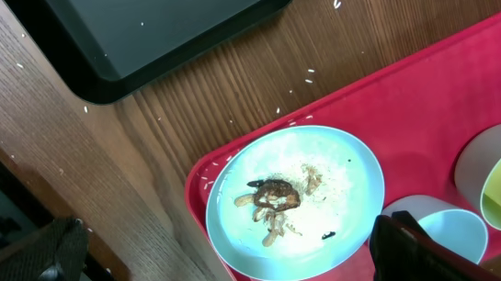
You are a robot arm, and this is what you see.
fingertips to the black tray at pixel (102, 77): 203 millimeters
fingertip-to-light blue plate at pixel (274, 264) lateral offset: right by 51 millimeters
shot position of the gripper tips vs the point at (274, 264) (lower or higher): higher
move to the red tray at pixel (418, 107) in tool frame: right by 194 millimeters, then down by 45 millimeters, then forward by 210 millimeters
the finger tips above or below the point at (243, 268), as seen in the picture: above
